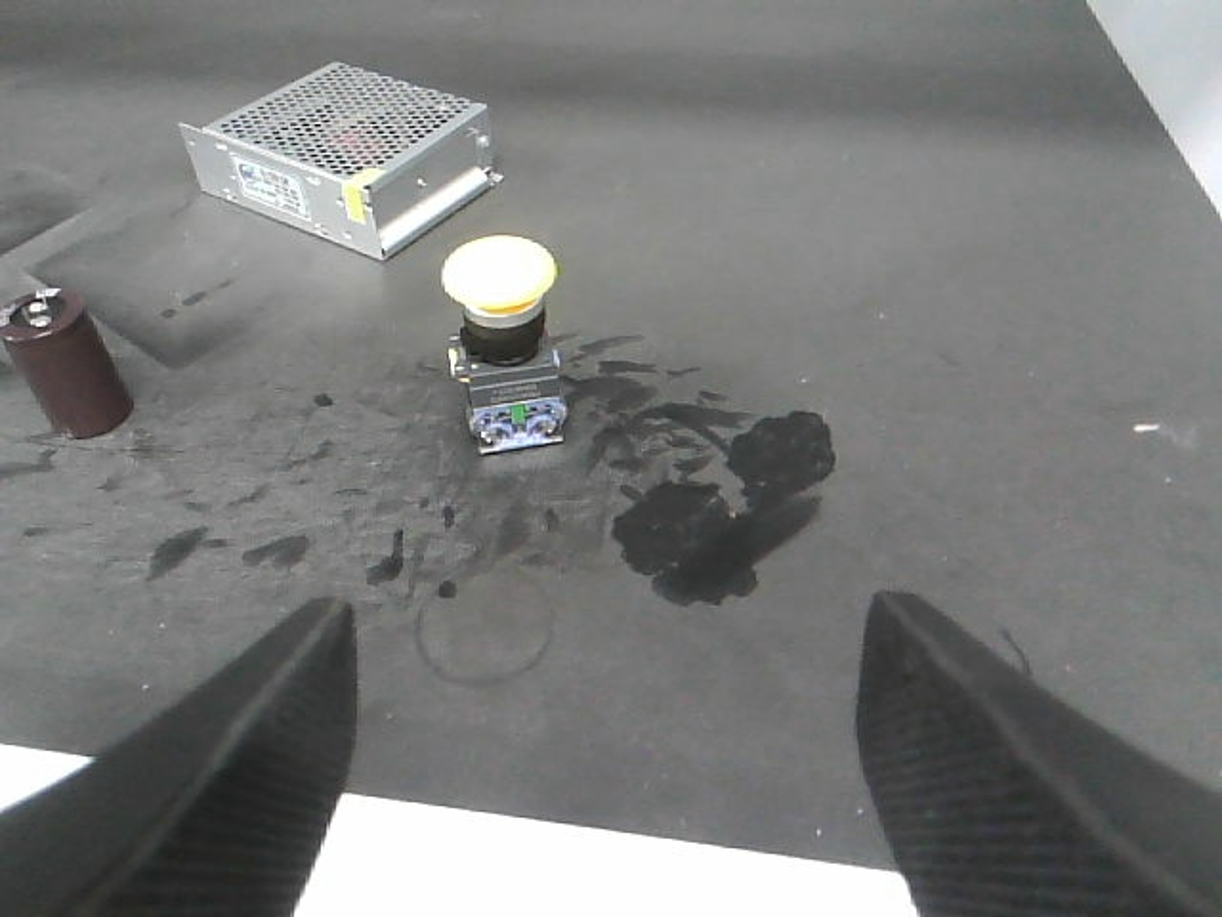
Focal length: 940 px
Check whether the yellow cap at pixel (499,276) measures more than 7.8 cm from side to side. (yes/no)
No
